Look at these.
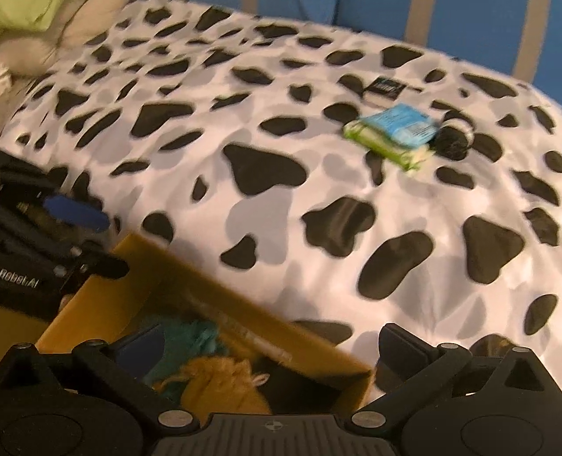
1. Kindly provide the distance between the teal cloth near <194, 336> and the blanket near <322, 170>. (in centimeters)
Around 23 centimeters
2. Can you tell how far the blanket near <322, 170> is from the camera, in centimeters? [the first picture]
Around 37 centimeters
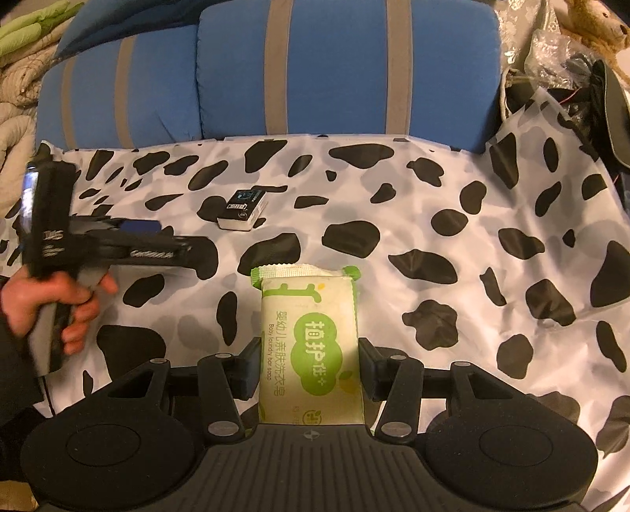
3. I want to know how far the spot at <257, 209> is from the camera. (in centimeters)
Around 41 centimeters
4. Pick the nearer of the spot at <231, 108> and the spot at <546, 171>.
The spot at <546, 171>
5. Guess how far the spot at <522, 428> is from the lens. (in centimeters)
Around 5 centimeters
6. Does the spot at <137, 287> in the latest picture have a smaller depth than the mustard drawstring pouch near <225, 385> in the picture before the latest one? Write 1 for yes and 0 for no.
0
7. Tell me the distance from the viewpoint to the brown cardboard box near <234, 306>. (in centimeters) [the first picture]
Around 27 centimeters
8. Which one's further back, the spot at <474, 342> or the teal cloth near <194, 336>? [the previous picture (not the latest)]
The teal cloth near <194, 336>
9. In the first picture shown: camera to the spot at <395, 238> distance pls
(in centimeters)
Around 30 centimeters
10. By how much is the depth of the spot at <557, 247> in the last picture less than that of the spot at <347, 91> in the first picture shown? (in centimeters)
19 centimeters
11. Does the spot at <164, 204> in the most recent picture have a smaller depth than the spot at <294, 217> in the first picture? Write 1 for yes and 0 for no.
0
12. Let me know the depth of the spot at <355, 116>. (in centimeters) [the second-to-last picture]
Around 43 centimeters
